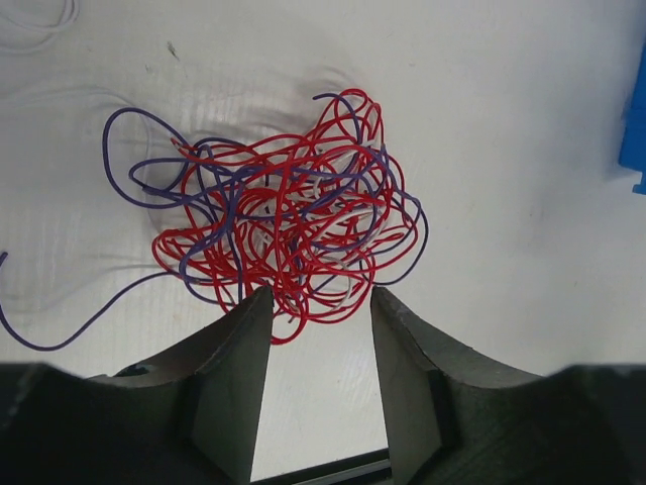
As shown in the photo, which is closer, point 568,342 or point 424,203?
point 424,203

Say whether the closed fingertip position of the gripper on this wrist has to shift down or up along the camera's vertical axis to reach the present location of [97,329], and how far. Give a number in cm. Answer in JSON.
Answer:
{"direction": "down", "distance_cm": 2.4}

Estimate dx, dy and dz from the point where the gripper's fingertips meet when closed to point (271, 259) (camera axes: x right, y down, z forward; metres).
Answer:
(-0.028, -0.012, 0.064)

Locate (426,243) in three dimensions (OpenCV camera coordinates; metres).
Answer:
(0.074, -0.004, 0.290)

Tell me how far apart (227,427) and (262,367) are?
0.041 metres

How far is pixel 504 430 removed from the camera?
0.046 meters

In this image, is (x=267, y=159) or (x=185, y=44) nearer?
(x=185, y=44)

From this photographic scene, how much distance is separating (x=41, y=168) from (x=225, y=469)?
0.496ft

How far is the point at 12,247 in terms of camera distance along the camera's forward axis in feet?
0.554

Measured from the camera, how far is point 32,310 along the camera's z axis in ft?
0.595

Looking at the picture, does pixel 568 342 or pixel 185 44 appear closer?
pixel 185 44

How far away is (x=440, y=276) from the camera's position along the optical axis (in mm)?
311

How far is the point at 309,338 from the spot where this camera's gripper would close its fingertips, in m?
0.128

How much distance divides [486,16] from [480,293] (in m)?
0.213

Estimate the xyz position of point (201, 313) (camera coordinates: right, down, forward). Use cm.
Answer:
(-7.0, 3.7, 22.4)

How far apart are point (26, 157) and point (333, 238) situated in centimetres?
14.3

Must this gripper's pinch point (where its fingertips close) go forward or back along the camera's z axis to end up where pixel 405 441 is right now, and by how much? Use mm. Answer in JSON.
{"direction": "back", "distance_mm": 64}

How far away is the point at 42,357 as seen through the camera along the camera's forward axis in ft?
0.626

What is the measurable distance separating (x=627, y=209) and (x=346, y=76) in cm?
37.9

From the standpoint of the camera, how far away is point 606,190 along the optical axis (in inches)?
15.25

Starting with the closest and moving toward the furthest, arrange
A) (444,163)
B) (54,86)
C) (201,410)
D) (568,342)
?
(201,410) → (54,86) → (444,163) → (568,342)

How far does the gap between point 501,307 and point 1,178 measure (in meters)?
0.373

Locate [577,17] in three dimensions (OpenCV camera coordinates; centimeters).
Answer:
(18.4, -16.8, 28.5)

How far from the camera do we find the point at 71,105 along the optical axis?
0.530ft

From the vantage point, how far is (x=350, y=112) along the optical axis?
219 mm

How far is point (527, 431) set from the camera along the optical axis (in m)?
0.041

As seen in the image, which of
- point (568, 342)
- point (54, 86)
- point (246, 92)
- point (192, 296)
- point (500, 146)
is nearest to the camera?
point (54, 86)
